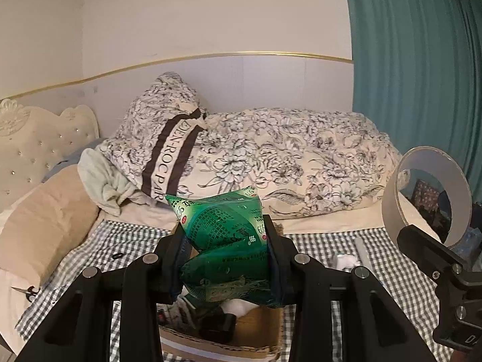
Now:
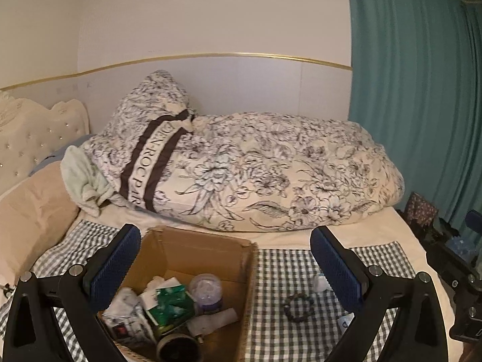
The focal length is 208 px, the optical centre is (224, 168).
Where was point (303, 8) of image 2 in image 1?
[303, 5]
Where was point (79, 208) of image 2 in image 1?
[99, 209]
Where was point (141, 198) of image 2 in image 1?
[164, 194]
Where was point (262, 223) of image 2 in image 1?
[281, 210]
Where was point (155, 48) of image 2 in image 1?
[162, 51]
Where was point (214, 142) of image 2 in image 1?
[229, 138]
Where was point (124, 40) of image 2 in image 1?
[129, 44]
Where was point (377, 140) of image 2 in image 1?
[381, 129]
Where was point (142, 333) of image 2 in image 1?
[179, 319]
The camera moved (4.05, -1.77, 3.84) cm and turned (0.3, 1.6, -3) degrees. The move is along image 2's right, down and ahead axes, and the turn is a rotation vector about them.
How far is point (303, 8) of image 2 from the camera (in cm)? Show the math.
Same point in image 1: (303, 5)
Lens distortion: too large to triangulate
Depth ≈ 91.6 cm
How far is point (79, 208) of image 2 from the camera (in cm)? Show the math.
Same point in image 1: (99, 209)
Lens distortion: too large to triangulate
Depth ≈ 64.7 cm
